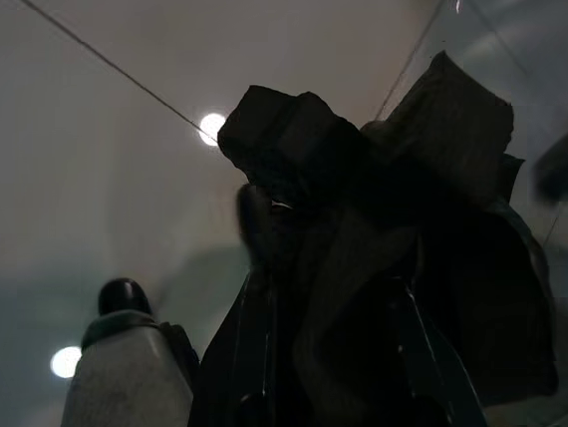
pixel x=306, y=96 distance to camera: 3.5 in.
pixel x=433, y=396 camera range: 2.7 in.
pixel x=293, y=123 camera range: 3.4 in.
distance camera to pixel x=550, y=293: 3.7 in.
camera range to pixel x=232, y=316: 3.4 in.
